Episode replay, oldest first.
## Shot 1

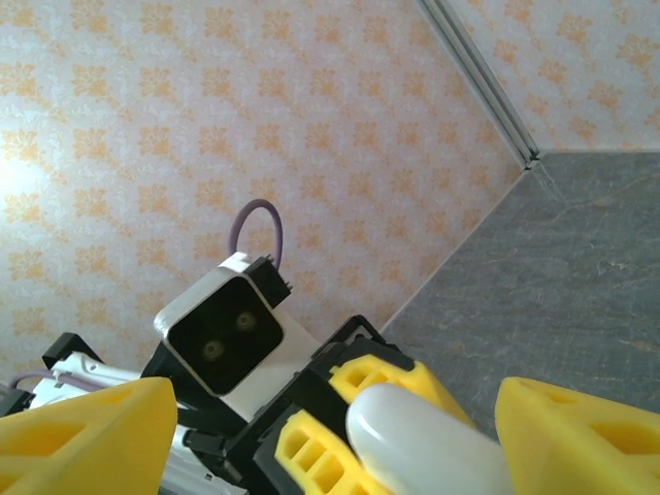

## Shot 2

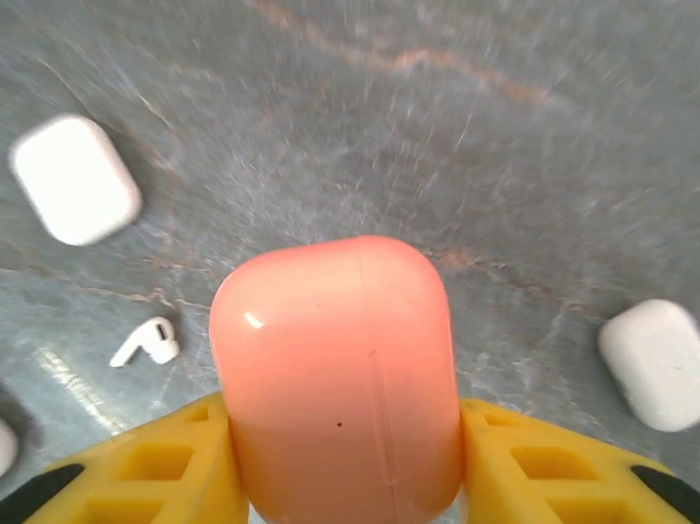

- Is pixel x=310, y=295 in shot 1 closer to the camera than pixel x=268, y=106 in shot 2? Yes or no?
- no
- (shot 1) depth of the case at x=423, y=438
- ~4.1 inches
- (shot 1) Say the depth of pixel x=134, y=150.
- ~25.9 inches
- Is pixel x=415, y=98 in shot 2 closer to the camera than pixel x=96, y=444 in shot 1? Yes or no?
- no
